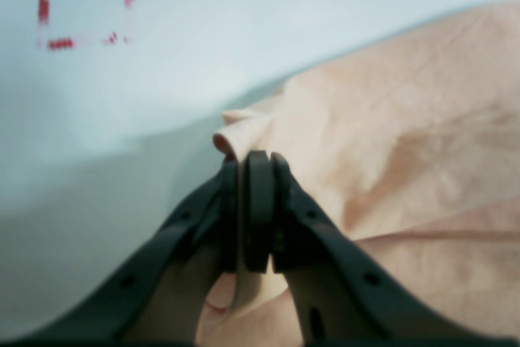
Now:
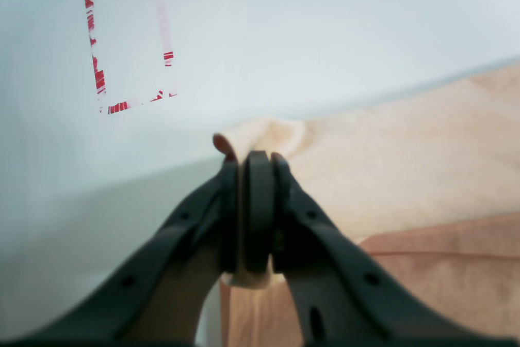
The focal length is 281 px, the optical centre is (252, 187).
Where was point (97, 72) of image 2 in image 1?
[42, 2]
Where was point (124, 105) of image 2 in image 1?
[68, 40]
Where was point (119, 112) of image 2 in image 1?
[63, 50]
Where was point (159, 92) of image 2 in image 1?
[113, 34]
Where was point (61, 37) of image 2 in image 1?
out of view
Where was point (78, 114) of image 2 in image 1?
[13, 47]
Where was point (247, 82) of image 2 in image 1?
[215, 39]
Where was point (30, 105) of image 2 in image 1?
out of view
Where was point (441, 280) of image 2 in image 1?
hidden
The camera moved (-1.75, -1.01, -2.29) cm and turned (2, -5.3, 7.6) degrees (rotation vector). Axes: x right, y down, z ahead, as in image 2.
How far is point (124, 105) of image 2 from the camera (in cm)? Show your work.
Same point in image 1: (68, 40)
Lens distortion: small
Corrected for the turn = (68, 40) rotated by (-2, 5.3, -7.6) degrees = (90, 82)
Parallax in x = 90 - 124 = -34 px
Pixels from centre = 90 - 252 = -162 px
Depth = (focal length * move right - pixels from centre * move ahead) / parallax = (281 * (-1.75) - (-162) * (-2.29)) / (-34) = (-491.75 - 370.98) / (-34) = -862.73 / (-34) = 25.4 cm
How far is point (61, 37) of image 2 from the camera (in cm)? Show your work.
Same point in image 1: out of view, so can't triangulate
Depth by eye ≈ 27.2 cm
